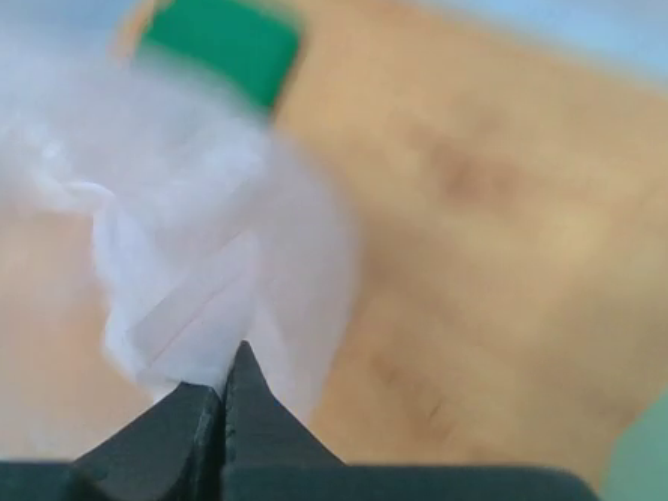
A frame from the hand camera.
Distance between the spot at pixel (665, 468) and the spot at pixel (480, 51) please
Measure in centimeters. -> ~39.2 cm
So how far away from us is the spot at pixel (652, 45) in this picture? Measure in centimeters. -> ~57.1 cm
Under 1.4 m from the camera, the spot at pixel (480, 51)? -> yes
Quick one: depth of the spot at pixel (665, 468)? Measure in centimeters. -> ~31.7 cm
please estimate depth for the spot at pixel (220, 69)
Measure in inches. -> ~23.3 in
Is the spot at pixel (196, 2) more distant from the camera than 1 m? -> no
